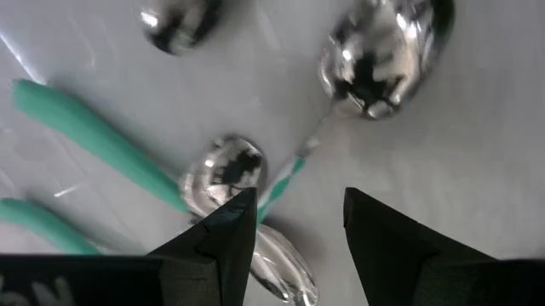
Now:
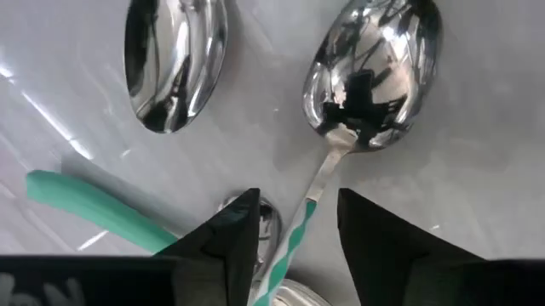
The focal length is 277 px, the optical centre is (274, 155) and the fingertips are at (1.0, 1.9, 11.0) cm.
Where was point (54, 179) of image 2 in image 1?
[43, 92]
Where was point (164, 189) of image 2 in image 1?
[157, 121]
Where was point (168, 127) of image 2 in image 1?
[175, 50]
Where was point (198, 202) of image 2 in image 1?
[189, 139]
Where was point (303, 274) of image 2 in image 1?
[278, 222]
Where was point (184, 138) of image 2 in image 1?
[186, 67]
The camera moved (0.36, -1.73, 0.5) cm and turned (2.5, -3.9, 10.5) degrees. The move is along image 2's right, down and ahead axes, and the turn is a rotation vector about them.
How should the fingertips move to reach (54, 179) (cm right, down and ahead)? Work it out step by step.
Match in image 1: (43, 92)
Lens distortion: small
Corrected for the turn = (43, 92) rotated by (-2.5, 3.9, -10.5) degrees = (68, 146)
Parallax in y = 146 - 179 = -33 px
Pixels from centre = 146 - 155 = -9 px
Depth = (focal length * move down - pixels from centre * move ahead) / parallax = (277 * (-1.73) - (-9) * 0.5) / (-33) = (-479.21 - (-4.5)) / (-33) = -474.71 / (-33) = 14.4 cm
Right of the camera: about -11.6 cm
Down from the camera: about 1.3 cm
Offset = (right, down, depth) - fingertips = (-11.6, 1.3, 14.4) - (1.0, 1.9, 11.0) = (-12.6, -0.6, 3.4) cm
Between the fingers? no
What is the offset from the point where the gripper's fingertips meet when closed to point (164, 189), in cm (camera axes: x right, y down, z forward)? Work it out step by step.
Match in image 1: (157, 121)
Lens distortion: small
Corrected for the turn = (157, 121) rotated by (-2.5, 3.9, -10.5) degrees = (176, 153)
Parallax in y = 153 - 189 = -36 px
Pixels from centre = 153 - 155 = -2 px
Depth = (focal length * move down - pixels from centre * move ahead) / parallax = (277 * (-1.73) - (-2) * 0.5) / (-36) = (-479.21 - (-1)) / (-36) = -478.21 / (-36) = 13.3 cm
Right of the camera = (x - centre x) * depth / focal length = (164 - 274) * 13.3 / 277 = -5.3 cm
Down from the camera = (y - centre y) * depth / focal length = (189 - 155) * 13.3 / 277 = 1.6 cm
Offset = (right, down, depth) - fingertips = (-5.3, 1.6, 13.3) - (1.0, 1.9, 11.0) = (-6.3, -0.3, 2.3) cm
Between the fingers? no
